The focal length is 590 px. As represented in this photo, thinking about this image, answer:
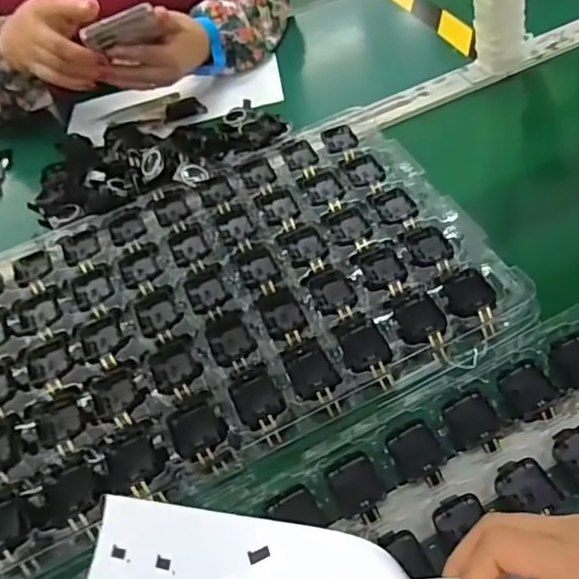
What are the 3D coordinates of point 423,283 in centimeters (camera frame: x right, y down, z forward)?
(11.1, -0.3, 47.1)

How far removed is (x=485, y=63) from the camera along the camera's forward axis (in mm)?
691

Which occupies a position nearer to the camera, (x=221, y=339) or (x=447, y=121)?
(x=221, y=339)

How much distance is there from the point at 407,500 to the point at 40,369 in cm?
32.5

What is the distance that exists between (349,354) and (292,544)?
0.685ft

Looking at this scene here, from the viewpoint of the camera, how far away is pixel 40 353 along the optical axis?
54.1cm

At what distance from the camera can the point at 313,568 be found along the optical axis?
0.803 ft

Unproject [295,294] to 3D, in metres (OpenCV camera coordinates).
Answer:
(0.008, 0.006, 0.503)

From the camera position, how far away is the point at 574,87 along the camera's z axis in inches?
40.50

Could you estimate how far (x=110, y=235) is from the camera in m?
0.628

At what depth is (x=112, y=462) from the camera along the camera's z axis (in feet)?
1.443

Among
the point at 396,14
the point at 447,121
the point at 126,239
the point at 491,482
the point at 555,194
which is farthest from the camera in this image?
the point at 555,194

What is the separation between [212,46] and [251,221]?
33.3cm

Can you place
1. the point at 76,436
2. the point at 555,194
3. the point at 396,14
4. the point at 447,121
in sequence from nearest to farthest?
the point at 76,436, the point at 447,121, the point at 396,14, the point at 555,194

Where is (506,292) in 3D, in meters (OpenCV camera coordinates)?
(0.175, 0.002, 0.448)

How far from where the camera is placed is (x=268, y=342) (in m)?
0.477

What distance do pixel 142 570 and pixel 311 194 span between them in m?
0.386

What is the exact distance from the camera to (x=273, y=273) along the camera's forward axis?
529 mm

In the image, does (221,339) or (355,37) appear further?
(355,37)

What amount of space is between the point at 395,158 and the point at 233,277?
20.3cm

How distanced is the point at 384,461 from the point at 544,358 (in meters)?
0.143

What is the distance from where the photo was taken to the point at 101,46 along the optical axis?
2.228ft

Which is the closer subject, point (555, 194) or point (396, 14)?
point (396, 14)
